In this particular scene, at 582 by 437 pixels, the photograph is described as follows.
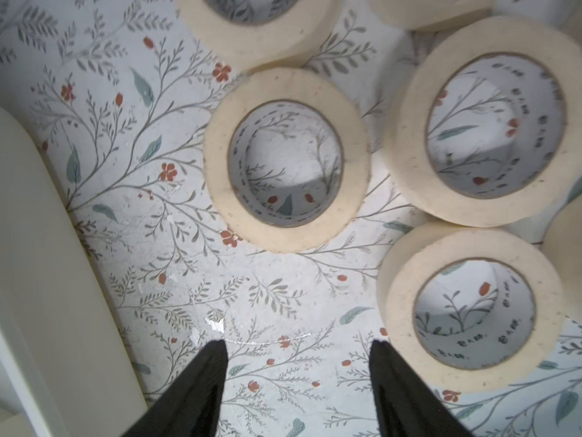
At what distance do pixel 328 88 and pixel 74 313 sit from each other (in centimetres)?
25.1

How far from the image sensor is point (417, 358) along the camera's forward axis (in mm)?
181

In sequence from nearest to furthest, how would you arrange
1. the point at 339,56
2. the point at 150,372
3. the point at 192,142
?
1. the point at 339,56
2. the point at 192,142
3. the point at 150,372

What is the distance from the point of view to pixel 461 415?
0.733ft

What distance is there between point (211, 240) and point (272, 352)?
0.115 m

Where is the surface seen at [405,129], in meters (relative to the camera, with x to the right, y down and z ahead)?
(0.074, -0.054, 0.154)

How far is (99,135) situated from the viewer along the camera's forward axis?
222 mm

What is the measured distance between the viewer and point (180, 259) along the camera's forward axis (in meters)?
0.233

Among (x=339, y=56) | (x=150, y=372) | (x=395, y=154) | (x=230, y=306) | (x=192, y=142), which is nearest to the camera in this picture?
(x=395, y=154)

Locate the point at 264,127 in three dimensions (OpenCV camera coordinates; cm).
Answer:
(-2.2, -7.0, 20.2)

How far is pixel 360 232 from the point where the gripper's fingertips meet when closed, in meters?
0.129

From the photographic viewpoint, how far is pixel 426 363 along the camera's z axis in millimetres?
181

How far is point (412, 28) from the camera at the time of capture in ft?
0.557

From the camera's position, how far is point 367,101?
0.615 feet

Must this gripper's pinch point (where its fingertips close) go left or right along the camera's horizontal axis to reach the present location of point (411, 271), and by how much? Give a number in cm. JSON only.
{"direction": "right", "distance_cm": 8.1}

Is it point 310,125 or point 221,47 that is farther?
point 310,125

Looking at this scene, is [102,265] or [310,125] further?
[102,265]

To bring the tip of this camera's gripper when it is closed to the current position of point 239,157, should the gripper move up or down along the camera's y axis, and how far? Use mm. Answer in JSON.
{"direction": "up", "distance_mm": 94}

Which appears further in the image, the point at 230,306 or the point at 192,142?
the point at 230,306

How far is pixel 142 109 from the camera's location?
0.213 m

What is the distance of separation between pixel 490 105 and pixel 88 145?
0.333 m

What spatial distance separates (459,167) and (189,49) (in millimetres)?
232

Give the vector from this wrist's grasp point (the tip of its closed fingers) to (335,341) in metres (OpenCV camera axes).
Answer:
(0.037, 0.057, 0.131)

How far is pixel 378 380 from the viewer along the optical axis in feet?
0.291

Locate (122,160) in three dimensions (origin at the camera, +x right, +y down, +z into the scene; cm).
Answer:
(-15.0, -4.8, 22.3)

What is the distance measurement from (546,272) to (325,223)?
0.152m

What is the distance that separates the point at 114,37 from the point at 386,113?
229 millimetres
